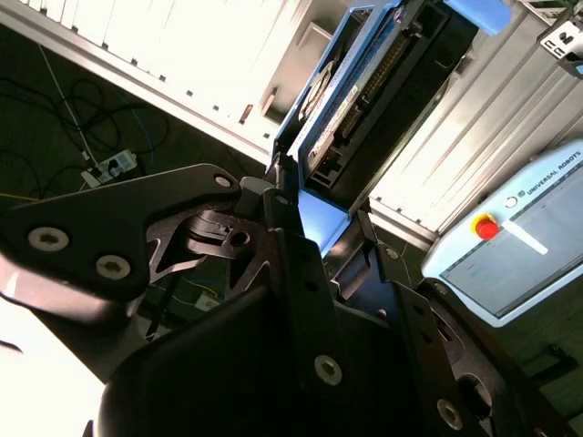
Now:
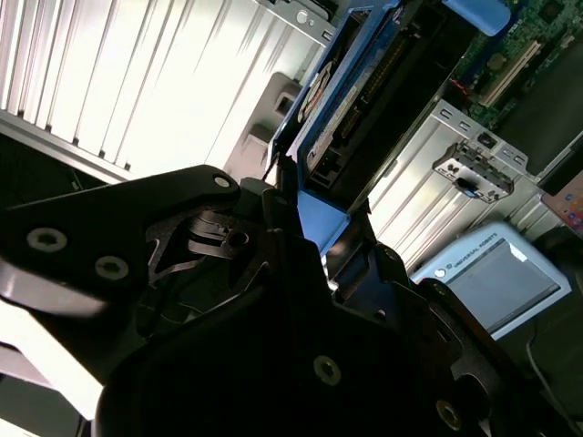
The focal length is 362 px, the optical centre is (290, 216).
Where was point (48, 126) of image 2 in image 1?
[74, 27]
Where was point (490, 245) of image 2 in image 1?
[570, 167]
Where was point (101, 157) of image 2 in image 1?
[133, 64]
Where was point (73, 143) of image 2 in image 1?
[102, 47]
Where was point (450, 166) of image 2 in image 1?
[563, 34]
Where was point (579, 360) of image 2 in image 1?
out of view
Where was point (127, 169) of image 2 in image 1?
[162, 80]
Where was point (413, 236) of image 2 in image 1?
[478, 162]
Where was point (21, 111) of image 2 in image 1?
[44, 9]
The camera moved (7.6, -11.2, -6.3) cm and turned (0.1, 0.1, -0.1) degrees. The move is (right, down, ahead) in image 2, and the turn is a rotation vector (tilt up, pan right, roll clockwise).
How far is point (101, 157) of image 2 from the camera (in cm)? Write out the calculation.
Match in image 1: (133, 64)
Lens distortion: small
With the camera's turn undone = (133, 64) rotated by (-0.1, -0.1, 0.1) degrees = (133, 64)
Disparity in y = 64 - 157 = -93 px
Pixels from centre = 64 - 216 = -152 px
Depth = (focal length × move down - pixels from centre × move ahead) / disparity = (362 × (-11.2) - (-152) × (-6.3)) / (-93) = (-4054.4 - 957.6) / (-93) = -5012 / (-93) = 53.9 cm
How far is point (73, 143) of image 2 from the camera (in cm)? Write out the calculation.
Match in image 1: (102, 47)
Lens distortion: small
With the camera's turn undone = (102, 47) rotated by (-0.1, -0.1, 0.1) degrees = (102, 47)
Disparity in y = 47 - 143 = -96 px
Pixels from centre = 47 - 216 = -169 px
Depth = (focal length × move down - pixels from centre × move ahead) / disparity = (362 × (-11.2) - (-169) × (-6.3)) / (-96) = (-4054.4 - 1064.7) / (-96) = -5119.1 / (-96) = 53.3 cm
